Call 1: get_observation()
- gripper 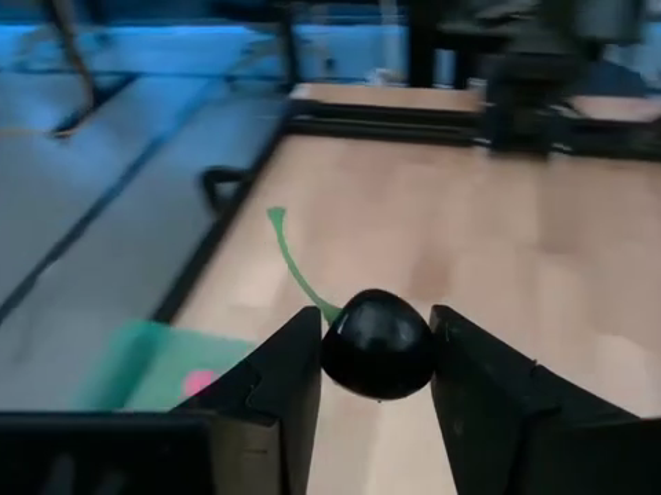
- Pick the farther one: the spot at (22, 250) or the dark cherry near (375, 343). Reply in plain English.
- In terms of distance to the camera, between the spot at (22, 250) and the dark cherry near (375, 343) the larger belongs to the spot at (22, 250).
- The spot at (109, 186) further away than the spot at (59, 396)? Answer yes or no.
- Yes.
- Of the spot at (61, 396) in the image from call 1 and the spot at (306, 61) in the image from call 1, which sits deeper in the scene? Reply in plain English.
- Of the spot at (61, 396) in the image from call 1 and the spot at (306, 61) in the image from call 1, the one with the larger depth is the spot at (306, 61) in the image from call 1.
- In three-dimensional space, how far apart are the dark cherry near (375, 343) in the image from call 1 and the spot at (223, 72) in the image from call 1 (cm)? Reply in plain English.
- Going straight from the dark cherry near (375, 343) in the image from call 1 to the spot at (223, 72) in the image from call 1 covers 343cm.
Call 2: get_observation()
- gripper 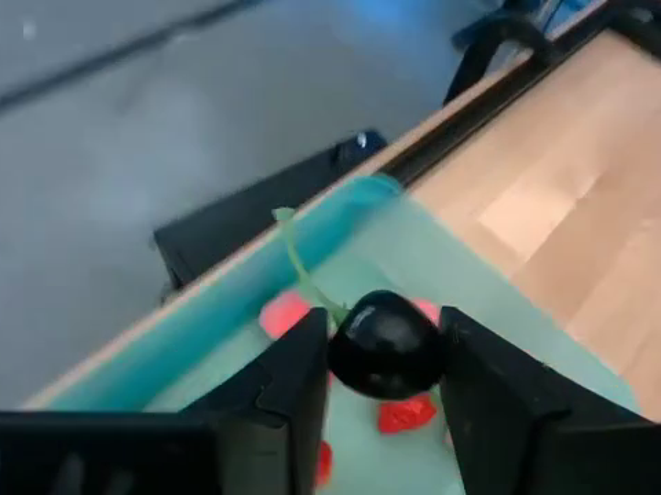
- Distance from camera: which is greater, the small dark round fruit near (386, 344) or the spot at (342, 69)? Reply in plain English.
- Between the spot at (342, 69) and the small dark round fruit near (386, 344), the one that lies farther from the camera is the spot at (342, 69).
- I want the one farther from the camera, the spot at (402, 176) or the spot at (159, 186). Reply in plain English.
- For the spot at (402, 176) versus the spot at (159, 186), the deeper object is the spot at (159, 186).
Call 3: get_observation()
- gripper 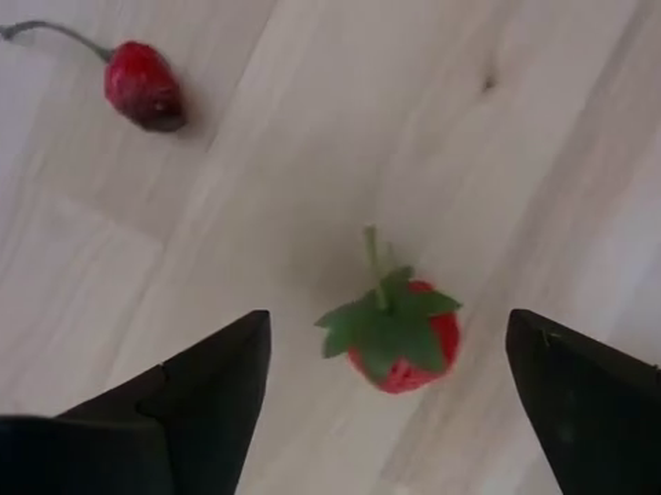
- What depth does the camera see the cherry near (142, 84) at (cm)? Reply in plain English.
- Measured from the camera, the cherry near (142, 84) is 11cm away.
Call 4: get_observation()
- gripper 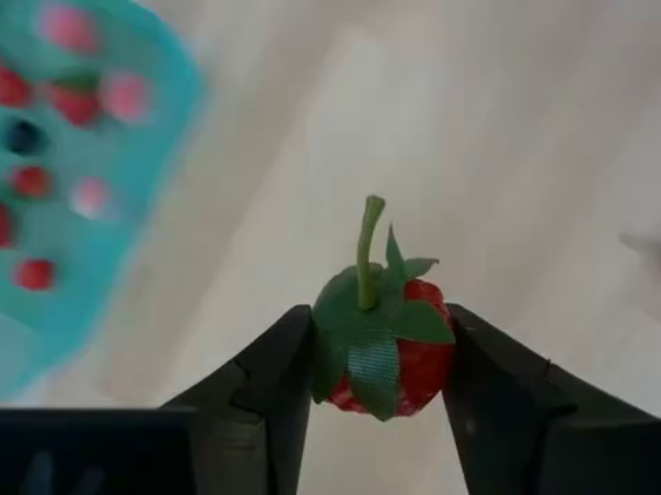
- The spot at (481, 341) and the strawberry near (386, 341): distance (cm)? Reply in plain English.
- The distance separating the spot at (481, 341) and the strawberry near (386, 341) is roughly 2cm.
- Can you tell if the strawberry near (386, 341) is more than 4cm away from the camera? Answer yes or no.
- Yes.
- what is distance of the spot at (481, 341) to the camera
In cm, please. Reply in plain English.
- Relative to the camera, the spot at (481, 341) sits at a depth of 8cm.
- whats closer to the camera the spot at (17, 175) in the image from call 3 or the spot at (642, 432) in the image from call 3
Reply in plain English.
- Of the spot at (17, 175) in the image from call 3 and the spot at (642, 432) in the image from call 3, the one in front from the camera's view is the spot at (642, 432) in the image from call 3.
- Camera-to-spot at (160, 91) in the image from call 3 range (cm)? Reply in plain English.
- The estimated depth of the spot at (160, 91) in the image from call 3 from the camera is 11cm.
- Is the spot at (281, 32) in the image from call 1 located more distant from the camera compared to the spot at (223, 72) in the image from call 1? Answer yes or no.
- No.
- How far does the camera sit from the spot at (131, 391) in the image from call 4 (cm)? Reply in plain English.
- From the lens, the spot at (131, 391) in the image from call 4 is about 33cm away.
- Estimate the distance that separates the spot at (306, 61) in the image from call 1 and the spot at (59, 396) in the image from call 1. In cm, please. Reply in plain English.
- Straight-line distance, the spot at (306, 61) in the image from call 1 to the spot at (59, 396) in the image from call 1: 247cm.
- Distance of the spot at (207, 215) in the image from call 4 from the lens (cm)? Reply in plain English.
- The estimated depth of the spot at (207, 215) in the image from call 4 from the camera is 31cm.
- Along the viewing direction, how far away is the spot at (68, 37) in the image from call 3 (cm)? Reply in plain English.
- The spot at (68, 37) in the image from call 3 lies at roughly 13cm from the camera.
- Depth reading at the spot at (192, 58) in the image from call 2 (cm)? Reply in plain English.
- Measured from the camera, the spot at (192, 58) in the image from call 2 is 168cm away.
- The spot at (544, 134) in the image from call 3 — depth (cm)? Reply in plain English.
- Seen from the camera, the spot at (544, 134) in the image from call 3 lies at a depth of 14cm.
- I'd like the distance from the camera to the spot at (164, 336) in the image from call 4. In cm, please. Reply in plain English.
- Along the camera's viewing axis, the spot at (164, 336) in the image from call 4 is 32cm out.
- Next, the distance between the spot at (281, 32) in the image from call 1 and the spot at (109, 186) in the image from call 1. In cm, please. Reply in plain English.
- Measured point to point, the spot at (281, 32) in the image from call 1 and the spot at (109, 186) in the image from call 1 are 129cm apart.
